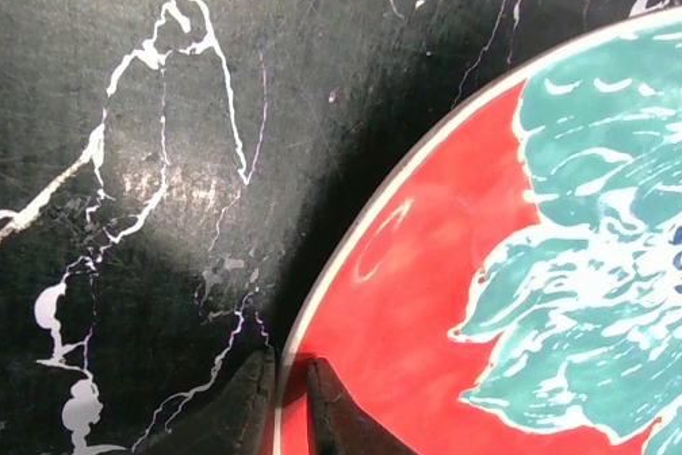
What is the fingertip distance to the plate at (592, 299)? -> About 93 mm.
